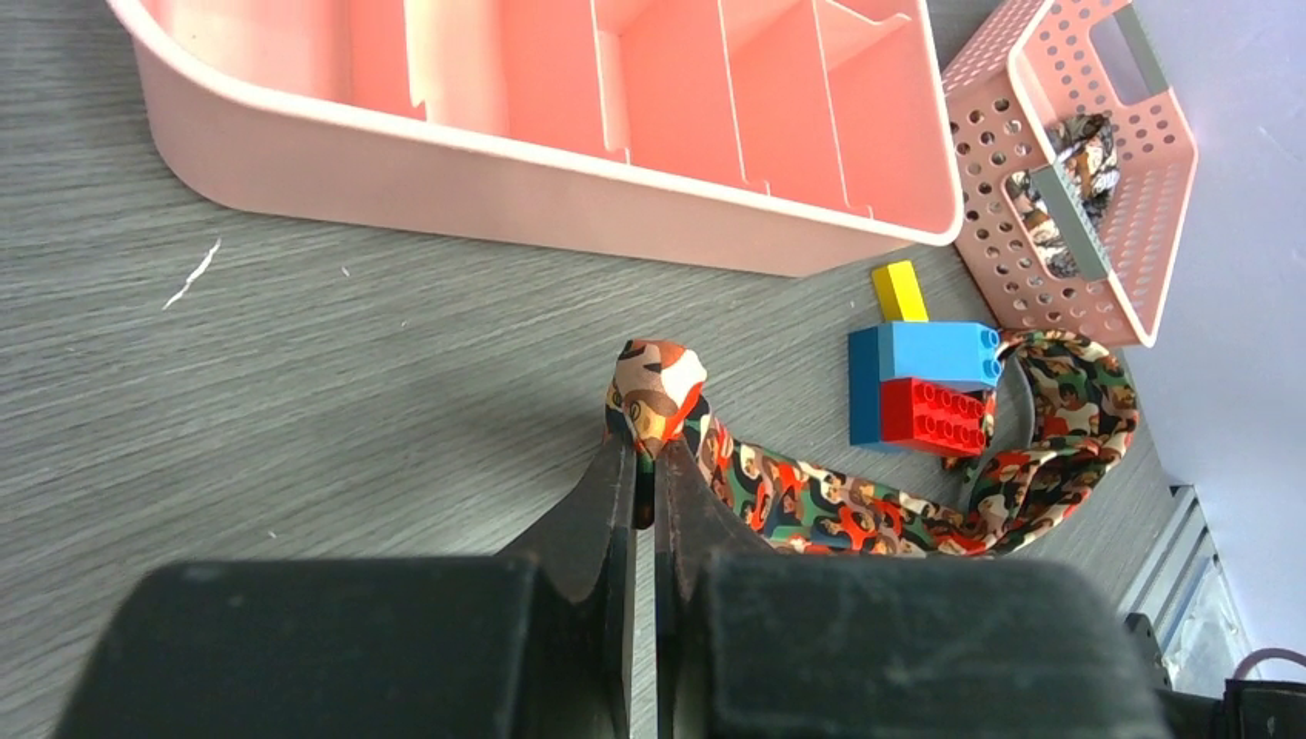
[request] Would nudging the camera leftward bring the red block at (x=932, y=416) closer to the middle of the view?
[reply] No.
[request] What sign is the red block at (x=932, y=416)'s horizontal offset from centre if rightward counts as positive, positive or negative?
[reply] Positive.
